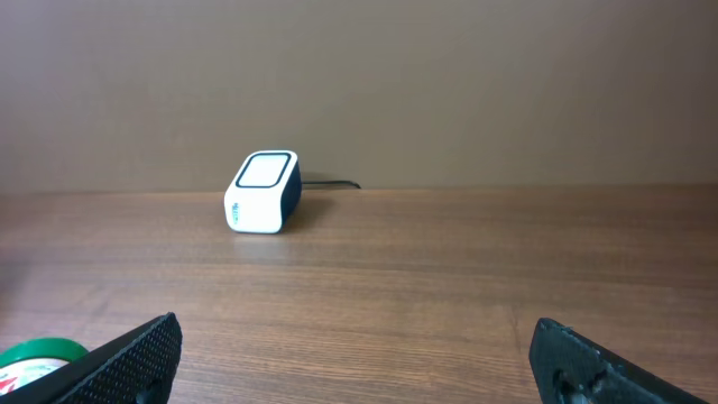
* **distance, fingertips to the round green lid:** 12 inches.
